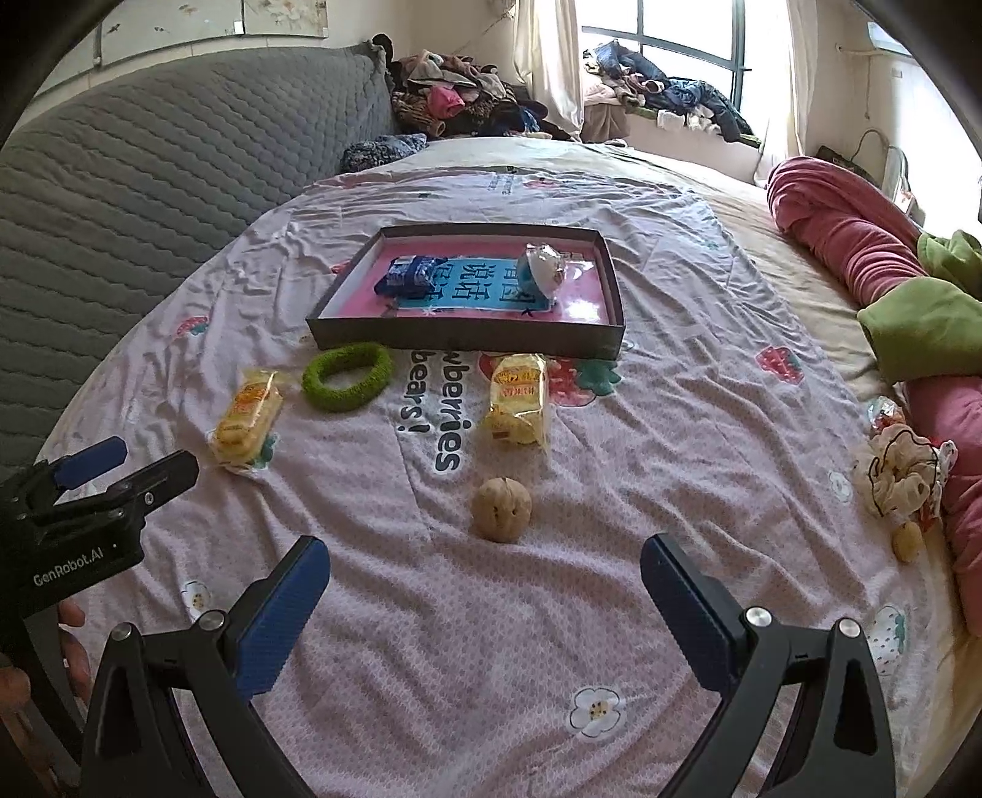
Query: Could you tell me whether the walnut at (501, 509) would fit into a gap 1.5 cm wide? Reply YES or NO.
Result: NO
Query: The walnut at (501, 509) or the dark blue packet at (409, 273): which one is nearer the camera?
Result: It looks like the walnut is nearer.
